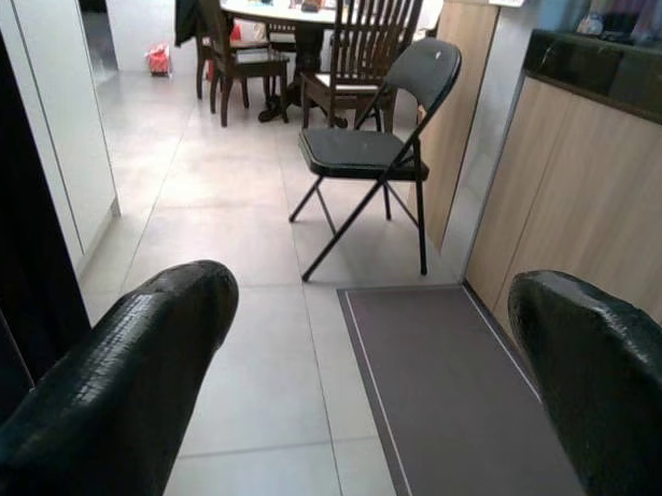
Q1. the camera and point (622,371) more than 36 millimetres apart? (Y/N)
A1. Y

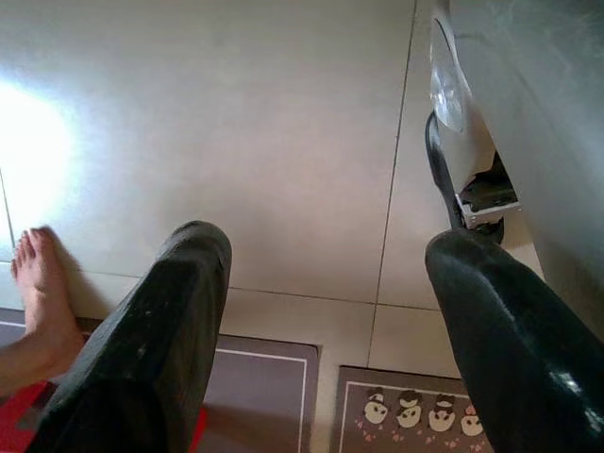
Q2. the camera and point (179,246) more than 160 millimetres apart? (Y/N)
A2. N

